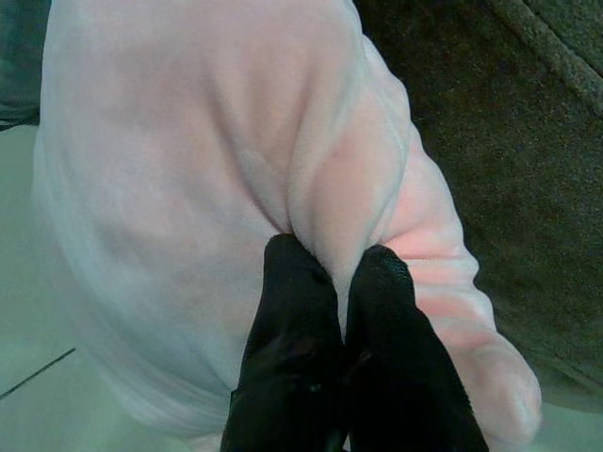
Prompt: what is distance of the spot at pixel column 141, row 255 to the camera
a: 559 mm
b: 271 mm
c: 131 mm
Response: c

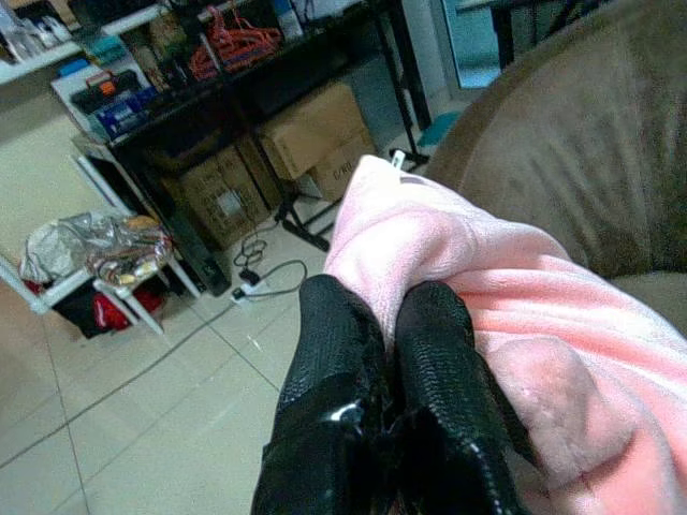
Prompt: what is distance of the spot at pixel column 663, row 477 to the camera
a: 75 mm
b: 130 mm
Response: a

